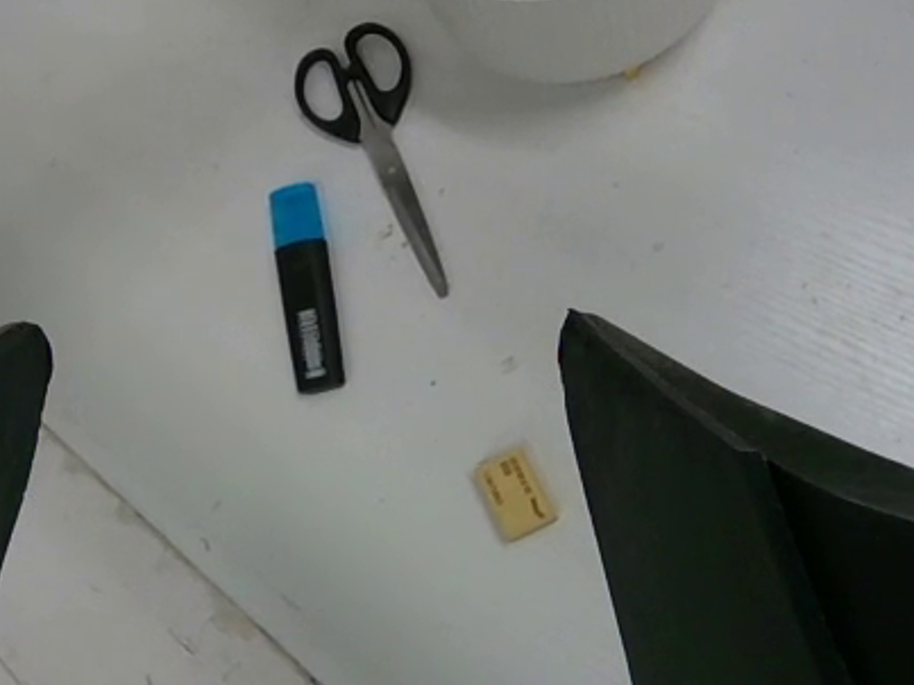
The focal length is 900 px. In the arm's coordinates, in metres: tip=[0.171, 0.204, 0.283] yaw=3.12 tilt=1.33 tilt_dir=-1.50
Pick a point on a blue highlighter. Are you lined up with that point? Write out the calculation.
Blue highlighter: pixel (300, 248)
Going straight down, the gripper lands at: (546, 512)
Error right in the picture ≈ -0.105 m
Error up in the picture ≈ 0.130 m
Picture right, in the arm's axes = (cos(yaw), sin(yaw)) = (cos(3.12), sin(3.12)) = (-1.000, 0.022)
Picture up, in the arm's axes = (-sin(yaw), cos(yaw)) = (-0.022, -1.000)
Move = error right × picture right + error up × picture up = -0.105 × (-1.000, 0.022) + 0.130 × (-0.022, -1.000) = (0.102, -0.132) m
New position = tip + move = (0.171, 0.204) + (0.102, -0.132) = (0.273, 0.072) m
Length of the move = √(0.102² + (-0.132)²) = 0.167 m
Lined up (within 0.02 m)? 0.167 ≥ 0.02, so no
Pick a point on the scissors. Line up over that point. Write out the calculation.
Scissors: pixel (370, 112)
Going straight down, the gripper lands at: (546, 512)
Error right in the picture ≈ -0.068 m
Error up in the picture ≈ 0.204 m
Picture right, in the arm's axes = (cos(yaw), sin(yaw)) = (cos(3.12), sin(3.12)) = (-1.000, 0.022)
Picture up, in the arm's axes = (-sin(yaw), cos(yaw)) = (-0.022, -1.000)
Move = error right × picture right + error up × picture up = -0.068 × (-1.000, 0.022) + 0.204 × (-0.022, -1.000) = (0.064, -0.205) m
New position = tip + move = (0.171, 0.204) + (0.064, -0.205) = (0.235, -0.001) m
Length of the move = √(0.064² + (-0.205)²) = 0.215 m
Lined up before the move (within 0.02 m)? 0.215 ≥ 0.02, so no
